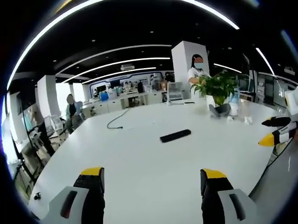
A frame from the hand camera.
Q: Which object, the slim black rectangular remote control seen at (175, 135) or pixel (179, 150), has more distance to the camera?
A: The slim black rectangular remote control seen at (175, 135) lies farther out.
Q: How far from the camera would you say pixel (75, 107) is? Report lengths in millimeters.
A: Close to 2118 millimeters.
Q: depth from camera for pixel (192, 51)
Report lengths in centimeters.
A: It's roughly 254.2 centimeters from the lens.
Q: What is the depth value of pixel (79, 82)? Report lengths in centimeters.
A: Roughly 425.2 centimeters from the viewpoint.
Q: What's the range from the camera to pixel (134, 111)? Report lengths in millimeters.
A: About 959 millimeters from the camera.
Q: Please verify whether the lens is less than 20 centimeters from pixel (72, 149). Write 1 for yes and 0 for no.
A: 0
